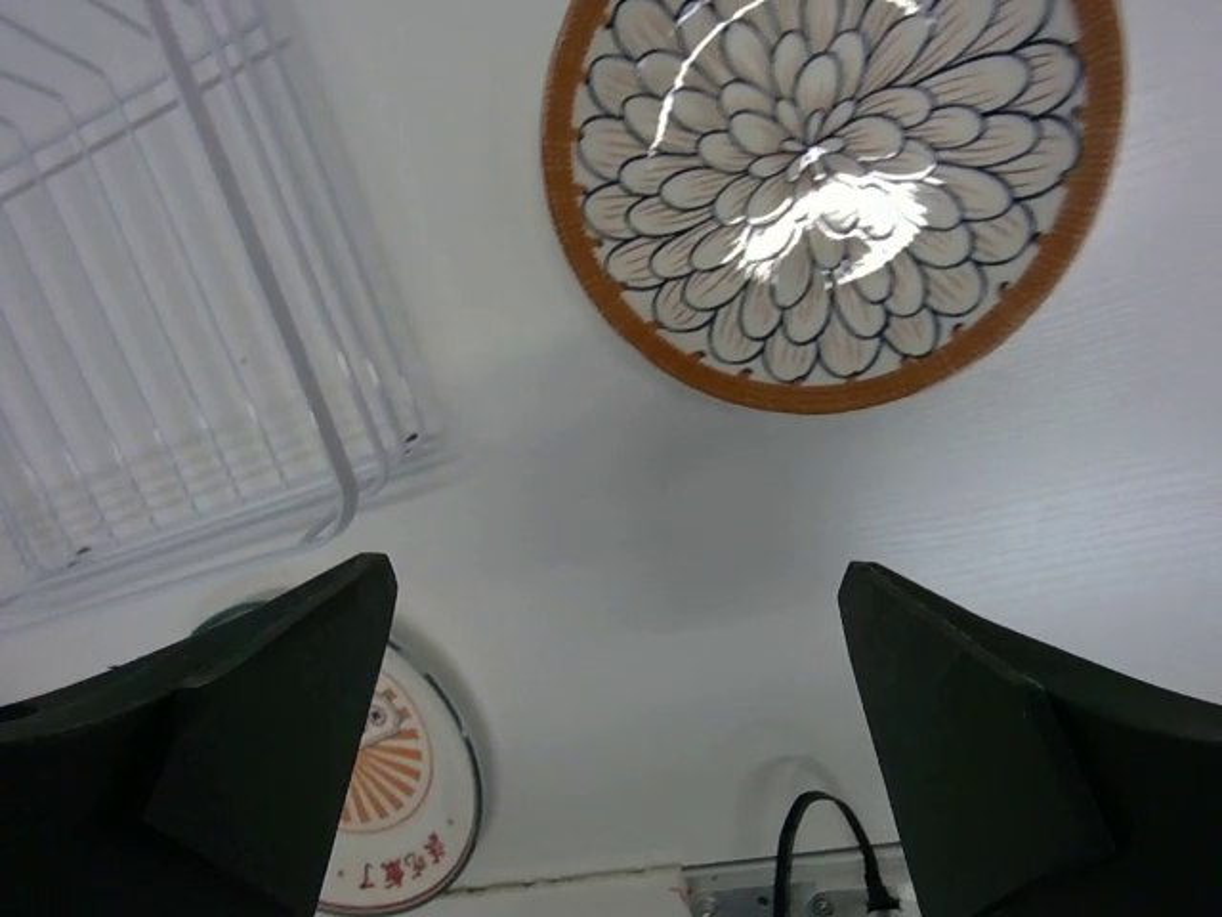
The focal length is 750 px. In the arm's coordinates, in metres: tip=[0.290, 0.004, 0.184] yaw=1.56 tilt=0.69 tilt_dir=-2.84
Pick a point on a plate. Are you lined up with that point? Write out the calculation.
Plate: pixel (816, 201)
Where the gripper would land if lowered straight down: (723, 426)
Offset right in the image ≈ 0.037 m
Offset up in the image ≈ 0.095 m
Image right, in the arm's axes = (cos(yaw), sin(yaw)) = (cos(1.56), sin(1.56)) = (0.011, 1.000)
Image up, in the arm's axes = (-sin(yaw), cos(yaw)) = (-1.000, 0.011)
Move = offset right × image right + offset up × image up = 0.037 × (0.011, 1.000) + 0.095 × (-1.000, 0.011) = (-0.095, 0.038) m
Goal = tip + move = (0.290, 0.004) + (-0.095, 0.038) = (0.195, 0.042) m
Distance to move = √((-0.095)² + 0.038²) = 0.102 m
Lined up (within 0.02 m)? 0.102 ≥ 0.02, so no
